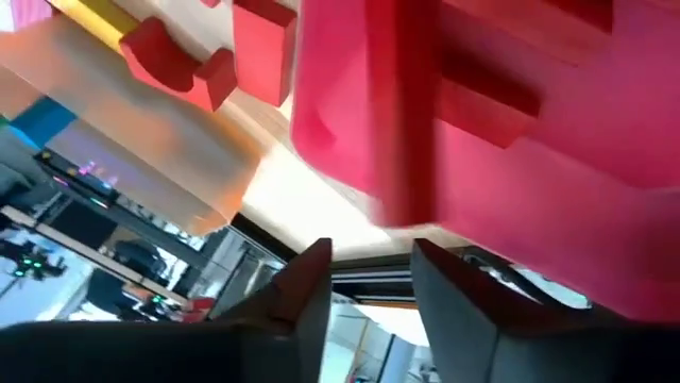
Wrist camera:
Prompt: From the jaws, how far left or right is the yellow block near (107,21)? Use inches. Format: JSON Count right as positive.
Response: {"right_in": -6}

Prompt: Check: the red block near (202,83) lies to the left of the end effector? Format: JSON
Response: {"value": true}

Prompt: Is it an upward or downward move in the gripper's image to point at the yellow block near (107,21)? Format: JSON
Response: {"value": "up"}

